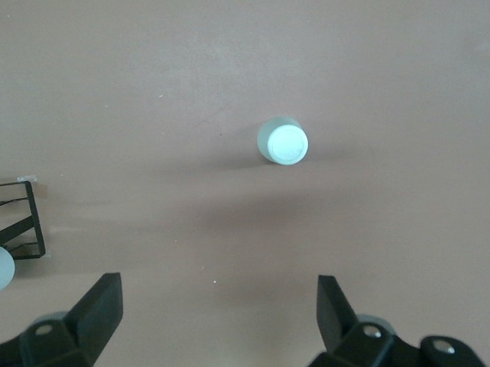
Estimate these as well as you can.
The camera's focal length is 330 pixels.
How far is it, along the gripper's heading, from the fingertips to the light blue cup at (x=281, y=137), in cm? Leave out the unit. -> 28.1
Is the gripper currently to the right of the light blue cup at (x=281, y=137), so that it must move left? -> Nope
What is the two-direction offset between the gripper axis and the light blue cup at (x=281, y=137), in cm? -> 6.2 to the right, 6.0 up
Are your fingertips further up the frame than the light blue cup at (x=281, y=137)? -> Nope
